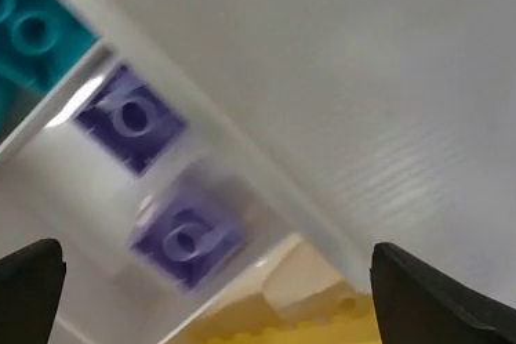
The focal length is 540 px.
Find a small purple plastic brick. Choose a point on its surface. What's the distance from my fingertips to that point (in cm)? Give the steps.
Where the fingertips would meet: pixel (214, 255), depth ≈ 14.9 cm
Small purple plastic brick: pixel (127, 116), depth ≈ 18.5 cm
Forward = object depth − fingertip depth = 18.5 − 14.9 = 3.6 cm
Right of the fingertips ≈ -3.1 cm
Down from the fingertips ≈ -4.2 cm
Distance = √(forward² + right² + down²) = √(3.6² + (-3.1)² + (-4.2)²) = 6.3 cm
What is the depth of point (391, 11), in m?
0.200
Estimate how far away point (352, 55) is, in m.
0.206
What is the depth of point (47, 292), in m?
0.139
